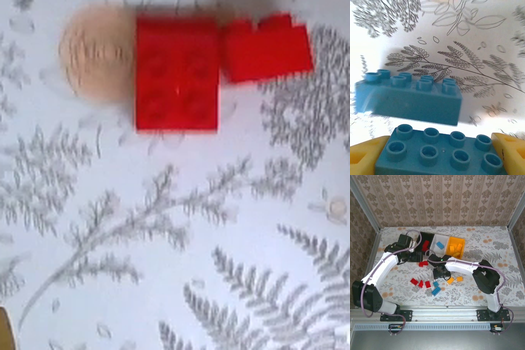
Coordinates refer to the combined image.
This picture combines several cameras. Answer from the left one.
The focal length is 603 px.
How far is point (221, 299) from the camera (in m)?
0.253
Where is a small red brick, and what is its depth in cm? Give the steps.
Position in the image: (267, 48)
Endpoints: (221, 55), (308, 42)
Size in the image = √((308 − 221)² + (55 − 42)²) = 88 px
True size ≈ 3.3 cm
Distance = focal length × true size ÷ size in the image = 603 × 3.3 ÷ 88 = 22.6 cm
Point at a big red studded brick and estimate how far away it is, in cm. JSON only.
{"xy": [177, 71], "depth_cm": 23.0}
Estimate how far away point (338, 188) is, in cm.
26.2
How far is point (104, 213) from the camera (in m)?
0.244
